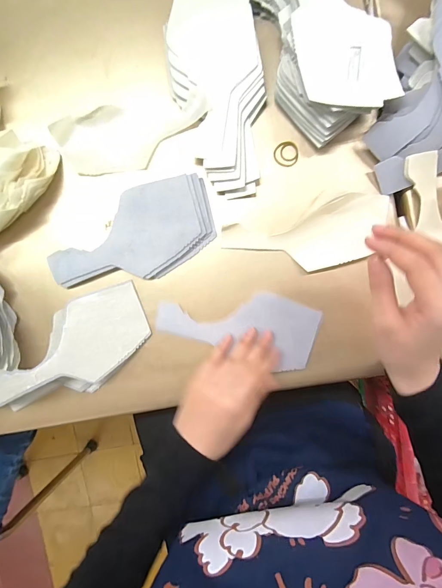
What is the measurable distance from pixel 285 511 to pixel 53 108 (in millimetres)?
467

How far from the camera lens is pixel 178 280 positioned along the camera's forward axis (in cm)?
38.3

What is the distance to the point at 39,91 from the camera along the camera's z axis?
1.211 feet

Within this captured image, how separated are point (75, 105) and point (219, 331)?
300mm

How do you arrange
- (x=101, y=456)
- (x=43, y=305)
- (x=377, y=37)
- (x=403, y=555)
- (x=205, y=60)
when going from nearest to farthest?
(x=403, y=555)
(x=377, y=37)
(x=205, y=60)
(x=43, y=305)
(x=101, y=456)

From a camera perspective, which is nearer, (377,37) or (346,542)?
(346,542)

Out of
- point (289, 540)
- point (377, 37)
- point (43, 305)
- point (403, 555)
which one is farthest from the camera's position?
point (43, 305)

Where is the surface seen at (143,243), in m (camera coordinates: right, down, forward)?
(-0.087, -0.057, 0.370)

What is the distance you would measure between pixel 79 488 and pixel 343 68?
129.9cm

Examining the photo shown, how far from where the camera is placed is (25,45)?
37.0 centimetres

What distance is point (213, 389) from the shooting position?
33.5cm

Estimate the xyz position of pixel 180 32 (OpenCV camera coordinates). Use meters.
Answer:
(-0.042, -0.269, 0.339)

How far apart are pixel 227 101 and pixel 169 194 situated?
0.114 m

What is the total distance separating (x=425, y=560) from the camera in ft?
0.711

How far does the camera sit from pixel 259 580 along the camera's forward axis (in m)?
0.230

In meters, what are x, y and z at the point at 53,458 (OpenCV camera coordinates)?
(-0.582, 0.574, 1.150)

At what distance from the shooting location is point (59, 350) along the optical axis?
373 mm

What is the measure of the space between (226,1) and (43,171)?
10.38 inches

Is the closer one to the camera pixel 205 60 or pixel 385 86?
pixel 385 86

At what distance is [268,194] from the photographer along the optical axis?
372 millimetres

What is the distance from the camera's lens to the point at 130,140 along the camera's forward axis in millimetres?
372

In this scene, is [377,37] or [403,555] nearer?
[403,555]

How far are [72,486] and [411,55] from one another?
134.7 centimetres
